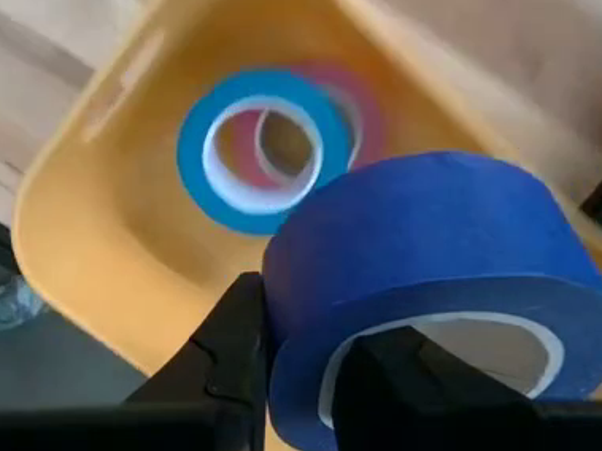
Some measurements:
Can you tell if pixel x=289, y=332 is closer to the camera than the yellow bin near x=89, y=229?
Yes.
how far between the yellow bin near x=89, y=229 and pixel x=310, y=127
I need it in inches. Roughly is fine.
4
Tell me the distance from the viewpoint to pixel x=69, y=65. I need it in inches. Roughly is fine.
9
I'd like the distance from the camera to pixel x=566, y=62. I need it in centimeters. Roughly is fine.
23
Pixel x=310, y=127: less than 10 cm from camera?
No.
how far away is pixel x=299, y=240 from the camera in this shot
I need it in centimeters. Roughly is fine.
9
